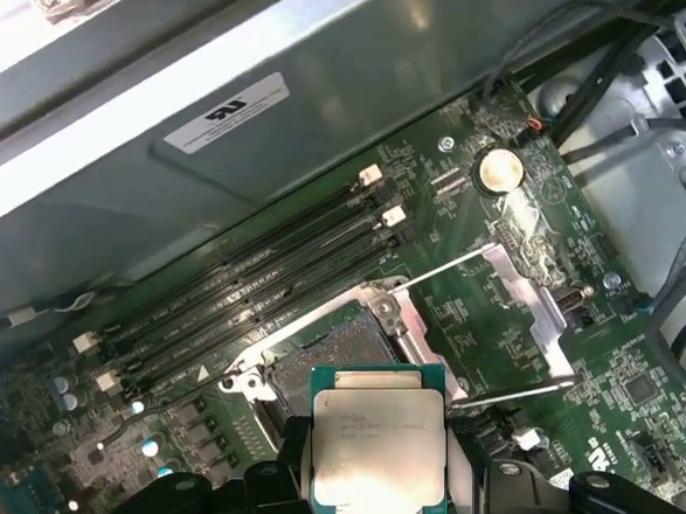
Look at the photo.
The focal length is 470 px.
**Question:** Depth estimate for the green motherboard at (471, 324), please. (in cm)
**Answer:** 21.8

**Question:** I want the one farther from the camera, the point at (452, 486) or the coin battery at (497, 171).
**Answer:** coin battery at (497, 171)

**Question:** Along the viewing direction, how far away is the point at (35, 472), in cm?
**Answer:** 22.4

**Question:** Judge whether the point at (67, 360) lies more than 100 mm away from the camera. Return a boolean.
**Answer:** True

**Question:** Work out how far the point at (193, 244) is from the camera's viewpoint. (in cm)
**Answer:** 21.6

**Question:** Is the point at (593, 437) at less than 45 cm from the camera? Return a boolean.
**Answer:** True

